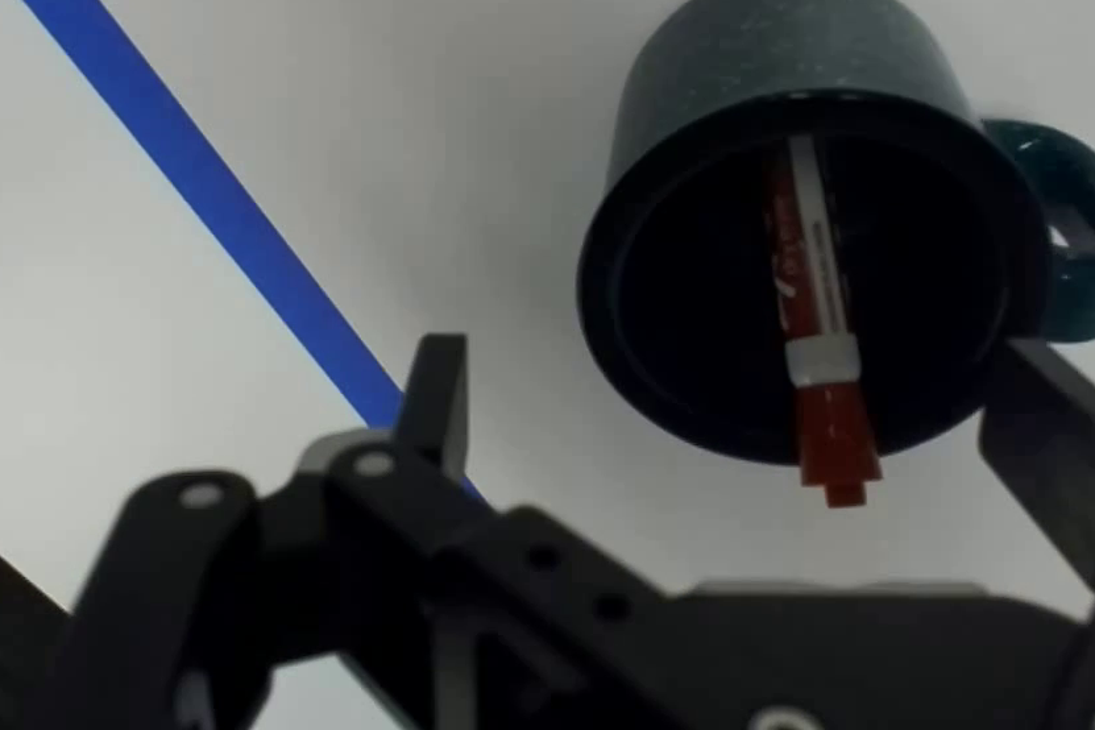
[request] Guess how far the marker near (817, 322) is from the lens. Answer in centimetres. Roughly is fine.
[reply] Roughly 22 cm from the viewpoint.
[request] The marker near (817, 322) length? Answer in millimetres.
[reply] Somewhere around 80 mm.
